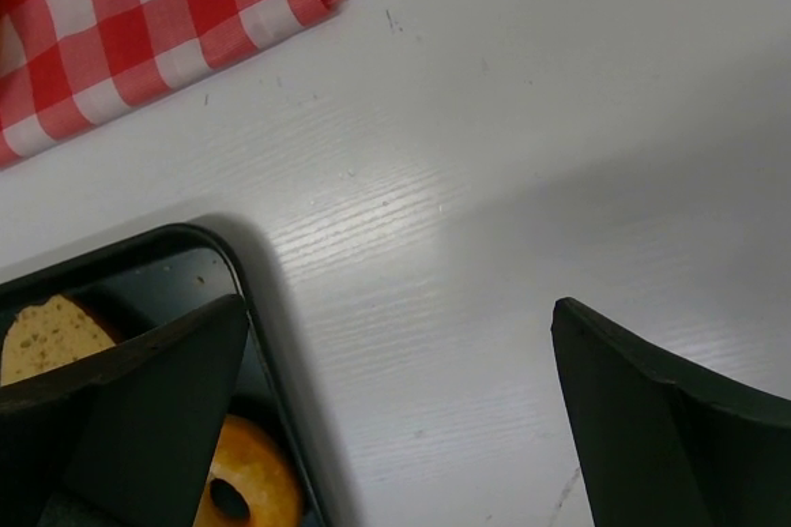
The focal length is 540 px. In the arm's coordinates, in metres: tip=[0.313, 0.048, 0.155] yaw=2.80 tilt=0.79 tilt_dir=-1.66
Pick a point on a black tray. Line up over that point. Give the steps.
Black tray: at (143, 281)
Where the gripper would land: (472, 246)
Error right in the image ~ -0.203 m
Error up in the image ~ -0.027 m
Image right, in the arm's axes = (cos(yaw), sin(yaw)) = (cos(2.80), sin(2.80)) = (-0.942, 0.335)
Image up, in the arm's axes = (-sin(yaw), cos(yaw)) = (-0.335, -0.942)
Move = error right * image right + error up * image up = -0.203 * (-0.942, 0.335) + (-0.027) * (-0.335, -0.942) = (0.200, -0.043) m
New position = tip + move = (0.313, 0.048) + (0.200, -0.043) = (0.513, 0.005) m
Length of the move = sqrt(0.200**2 + (-0.043)**2) = 0.205 m
Already lined up (within 0.02 m)? 0.205 >= 0.02, so no
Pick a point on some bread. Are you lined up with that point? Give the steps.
Bread: at (49, 335)
Where the gripper would land: (472, 246)
Error right in the image ~ -0.249 m
Error up in the image ~ -0.059 m
Image right, in the arm's axes = (cos(yaw), sin(yaw)) = (cos(2.80), sin(2.80)) = (-0.942, 0.335)
Image up, in the arm's axes = (-sin(yaw), cos(yaw)) = (-0.335, -0.942)
Move = error right * image right + error up * image up = -0.249 * (-0.942, 0.335) + (-0.059) * (-0.335, -0.942) = (0.254, -0.028) m
New position = tip + move = (0.313, 0.048) + (0.254, -0.028) = (0.567, 0.020) m
Length of the move = sqrt(0.254**2 + (-0.028)**2) = 0.256 m
Lined up (within 0.02 m)? 0.256 >= 0.02, so no
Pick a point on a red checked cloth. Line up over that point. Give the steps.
Red checked cloth: at (108, 29)
Where the gripper would land: (472, 246)
Error right in the image ~ -0.206 m
Error up in the image ~ 0.120 m
Image right, in the arm's axes = (cos(yaw), sin(yaw)) = (cos(2.80), sin(2.80)) = (-0.942, 0.335)
Image up, in the arm's axes = (-sin(yaw), cos(yaw)) = (-0.335, -0.942)
Move = error right * image right + error up * image up = -0.206 * (-0.942, 0.335) + 0.120 * (-0.335, -0.942) = (0.154, -0.182) m
New position = tip + move = (0.313, 0.048) + (0.154, -0.182) = (0.467, -0.134) m
Length of the move = sqrt(0.154**2 + (-0.182)**2) = 0.238 m
Already lined up (within 0.02 m)? 0.238 >= 0.02, so no
